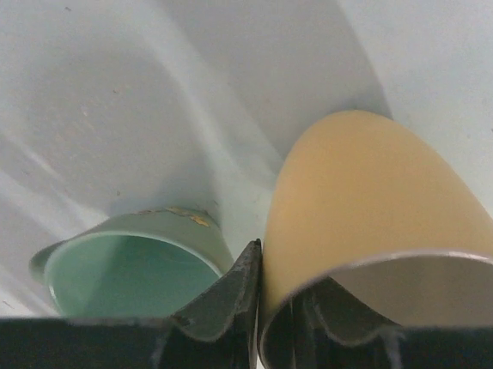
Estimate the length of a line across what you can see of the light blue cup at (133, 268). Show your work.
Real span ≈ 8.9 cm
Edge pixels: (55, 304), (219, 230)
Apparent span = √((219 - 55)² + (304 - 230)²) = 180 px
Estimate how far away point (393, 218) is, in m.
0.09
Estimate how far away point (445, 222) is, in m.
0.09
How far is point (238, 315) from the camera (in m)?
0.08
